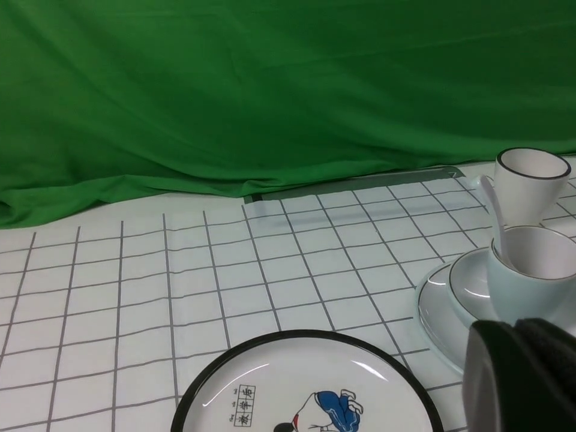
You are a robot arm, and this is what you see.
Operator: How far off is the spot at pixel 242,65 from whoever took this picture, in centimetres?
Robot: 63.9 centimetres
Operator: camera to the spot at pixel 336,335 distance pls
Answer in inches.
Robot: 17.6 inches
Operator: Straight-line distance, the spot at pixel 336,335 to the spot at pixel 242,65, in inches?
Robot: 13.7 inches
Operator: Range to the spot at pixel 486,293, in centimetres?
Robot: 48.9 centimetres
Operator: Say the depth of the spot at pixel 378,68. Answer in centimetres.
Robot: 66.7 centimetres
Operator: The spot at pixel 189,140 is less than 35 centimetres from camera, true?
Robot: Nope
